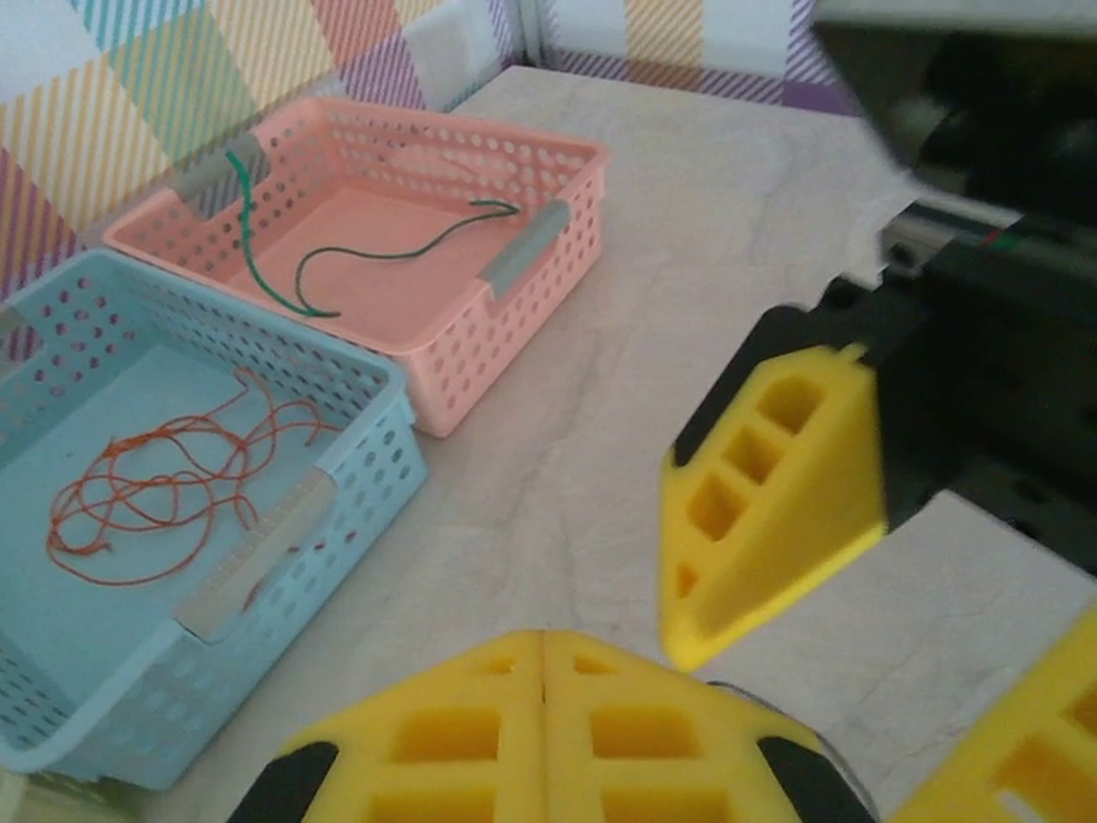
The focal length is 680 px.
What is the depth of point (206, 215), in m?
0.508
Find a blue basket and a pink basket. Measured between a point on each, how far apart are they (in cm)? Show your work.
Blue basket: at (120, 678), depth ≈ 23.9 cm
Pink basket: at (371, 179), depth ≈ 57.7 cm
Offset across the image ≈ 29.7 cm
Depth offset = 57.7 − 23.9 = 33.8 cm
Distance = √(offset across the image² + depth offset²) = √(29.7² + 33.8²) = 45.0 cm
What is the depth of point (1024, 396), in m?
0.116
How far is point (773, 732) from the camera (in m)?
0.064
